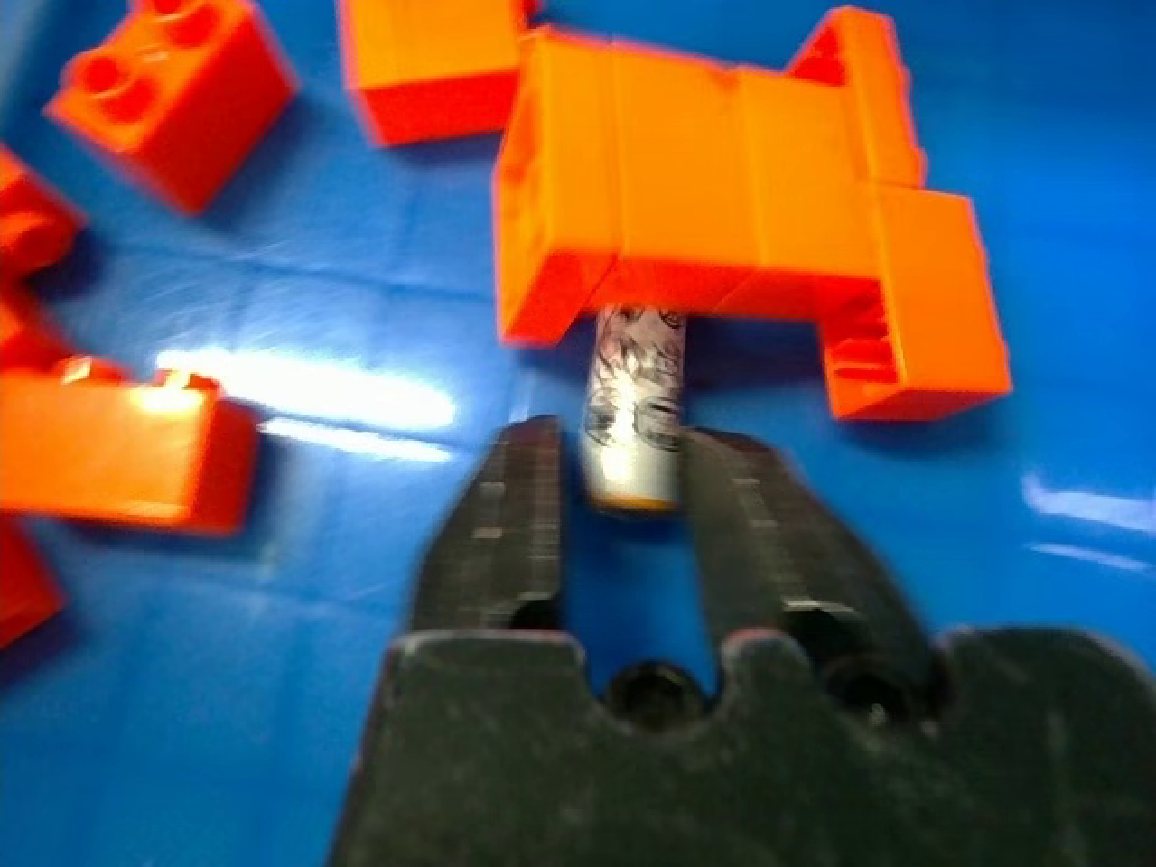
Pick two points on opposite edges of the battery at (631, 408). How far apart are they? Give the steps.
Real span ≈ 1.5 cm
Endpoints: (585, 406), (679, 412)
Span in the image = √((679 - 585)² + (412 - 406)²) = 94 px
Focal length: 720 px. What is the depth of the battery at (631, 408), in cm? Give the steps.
Depth = focal length × real span / span in the image = 720 × 1.5 / 94 = 11.5 cm
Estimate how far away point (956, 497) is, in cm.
10.7
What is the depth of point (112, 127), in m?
0.10
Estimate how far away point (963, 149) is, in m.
0.12
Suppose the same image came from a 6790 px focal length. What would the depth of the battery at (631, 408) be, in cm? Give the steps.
Depth = focal length × real span / span in the image = 6790 × 1.5 / 94 = 108.4 cm
